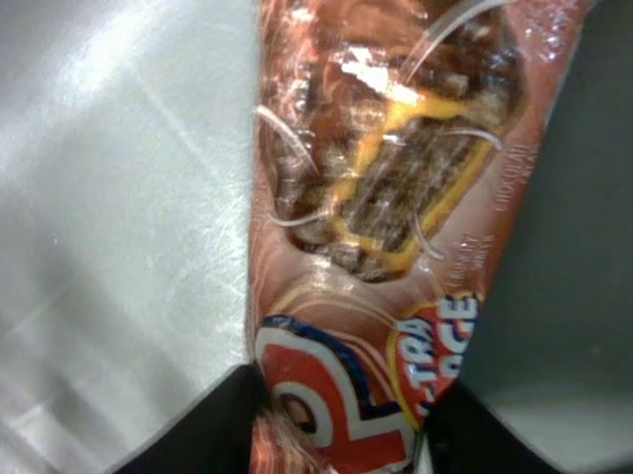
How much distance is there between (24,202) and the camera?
0.307 feet

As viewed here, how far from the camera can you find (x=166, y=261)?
3.66 inches

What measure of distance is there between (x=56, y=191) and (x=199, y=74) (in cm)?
4.1

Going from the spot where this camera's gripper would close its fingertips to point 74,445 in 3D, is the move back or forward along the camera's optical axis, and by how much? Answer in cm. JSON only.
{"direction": "forward", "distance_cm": 2.2}

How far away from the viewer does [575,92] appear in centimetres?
6.9

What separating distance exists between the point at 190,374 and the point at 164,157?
51mm

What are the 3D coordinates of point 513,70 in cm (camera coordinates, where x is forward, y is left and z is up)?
(5.9, -2.8, 2.4)

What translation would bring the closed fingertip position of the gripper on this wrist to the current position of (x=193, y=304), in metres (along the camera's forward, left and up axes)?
(0.000, 0.031, 0.019)

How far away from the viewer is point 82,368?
0.11 m

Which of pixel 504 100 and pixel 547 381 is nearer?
pixel 504 100

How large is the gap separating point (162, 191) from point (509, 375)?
0.08 meters

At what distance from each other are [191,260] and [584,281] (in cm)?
7.9

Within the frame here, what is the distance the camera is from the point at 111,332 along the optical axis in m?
0.10

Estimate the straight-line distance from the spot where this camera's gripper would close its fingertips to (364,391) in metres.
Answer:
0.03

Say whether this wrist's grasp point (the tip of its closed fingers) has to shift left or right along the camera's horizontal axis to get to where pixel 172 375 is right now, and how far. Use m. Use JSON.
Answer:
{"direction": "left", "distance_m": 0.038}

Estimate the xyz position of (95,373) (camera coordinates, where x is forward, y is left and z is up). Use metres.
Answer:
(0.107, 0.054, -0.034)

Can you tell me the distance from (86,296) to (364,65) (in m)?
0.08

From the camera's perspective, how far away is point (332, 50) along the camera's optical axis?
6.2 cm

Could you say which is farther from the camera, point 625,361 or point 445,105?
point 625,361

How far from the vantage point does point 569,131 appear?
0.07 meters

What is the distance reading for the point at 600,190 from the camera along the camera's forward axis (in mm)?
73

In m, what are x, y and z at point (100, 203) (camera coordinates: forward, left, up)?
(0.091, 0.045, 0.007)

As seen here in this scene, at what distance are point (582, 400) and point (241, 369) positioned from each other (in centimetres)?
7.2

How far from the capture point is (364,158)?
0.06 m

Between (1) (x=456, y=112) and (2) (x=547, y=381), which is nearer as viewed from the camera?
(1) (x=456, y=112)
